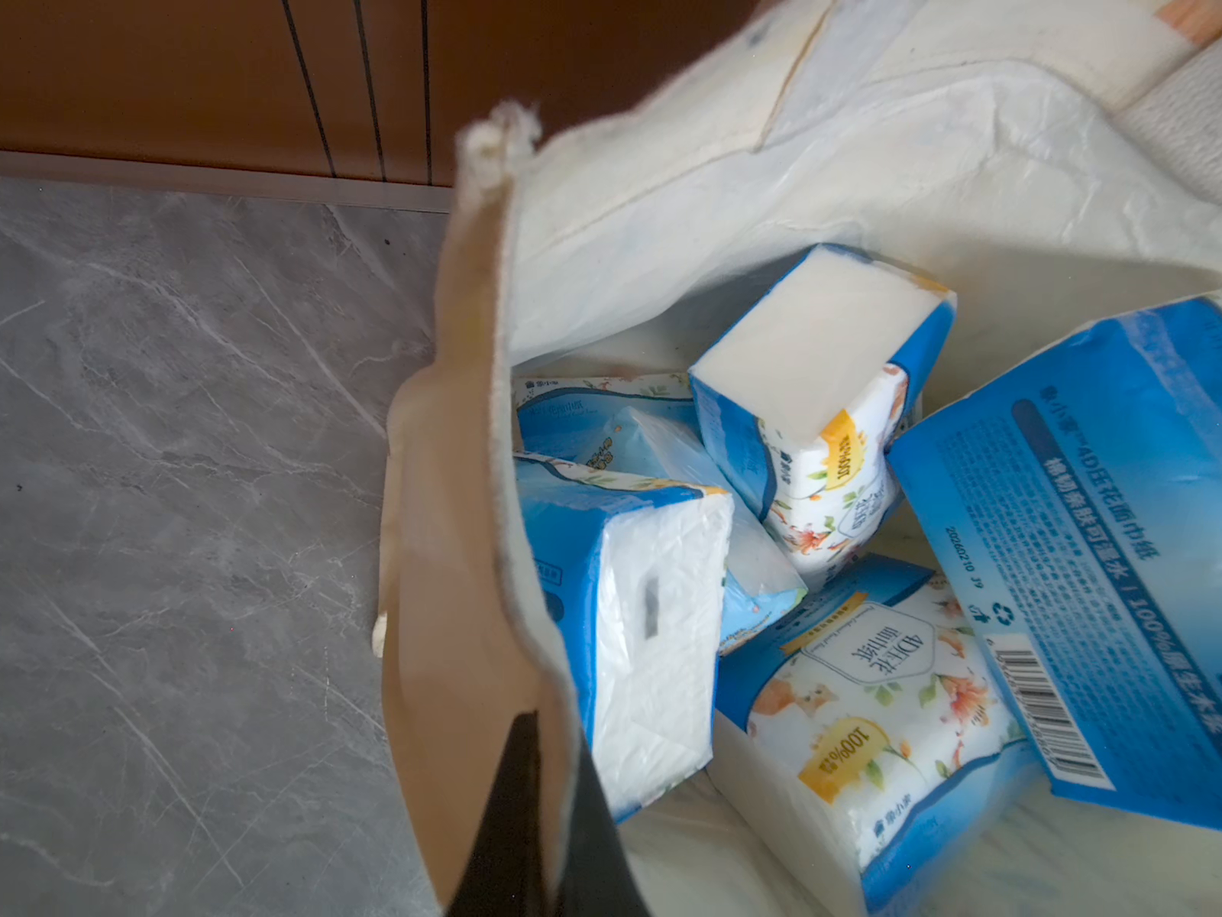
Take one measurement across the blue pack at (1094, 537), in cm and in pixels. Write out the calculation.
True span ≈ 15.7 cm
Opposite edges: (1094, 324), (1094, 801)
Apparent span = 801 - 324 = 477 px
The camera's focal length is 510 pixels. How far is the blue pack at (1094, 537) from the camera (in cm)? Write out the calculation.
Depth = focal length · true span / apparent span = 510 · 15.7 / 477 = 16.8 cm
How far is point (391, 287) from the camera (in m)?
0.373
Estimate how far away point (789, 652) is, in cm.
22.5
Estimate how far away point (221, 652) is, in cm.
30.9
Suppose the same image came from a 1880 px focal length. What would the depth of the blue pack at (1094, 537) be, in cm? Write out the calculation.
Depth = focal length · true span / apparent span = 1880 · 15.7 / 477 = 61.9 cm
